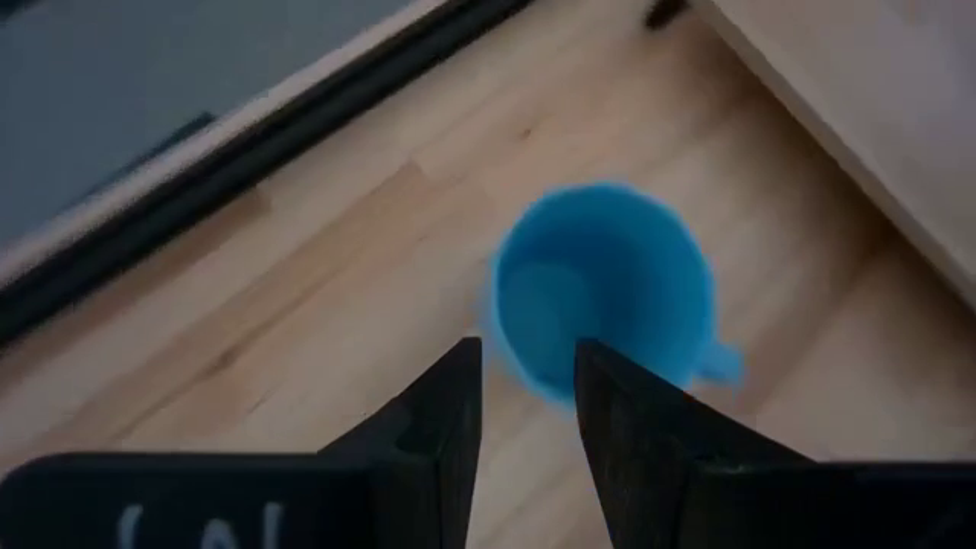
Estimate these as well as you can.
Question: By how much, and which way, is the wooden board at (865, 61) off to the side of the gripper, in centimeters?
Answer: 20.8 centimeters right

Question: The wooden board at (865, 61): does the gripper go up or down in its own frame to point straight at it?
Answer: up

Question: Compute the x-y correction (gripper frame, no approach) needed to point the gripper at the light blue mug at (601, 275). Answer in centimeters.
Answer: 4.5 centimeters right, 2.9 centimeters down

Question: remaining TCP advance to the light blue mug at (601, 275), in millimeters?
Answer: 142 millimeters

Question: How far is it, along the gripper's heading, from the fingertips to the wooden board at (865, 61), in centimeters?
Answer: 21.7 centimeters

